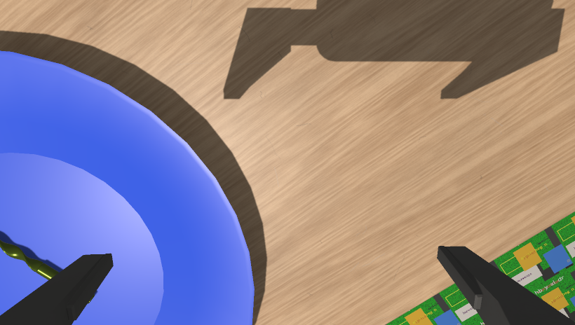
range to point (428, 1) ... 21.6 cm
the plate at (109, 199) z-depth ... 24.2 cm
Euclidean point (226, 238)–the plate at (109, 199) ... 7.2 cm
range point (372, 137) to point (176, 14) ... 12.5 cm
point (430, 85) z-depth ... 22.9 cm
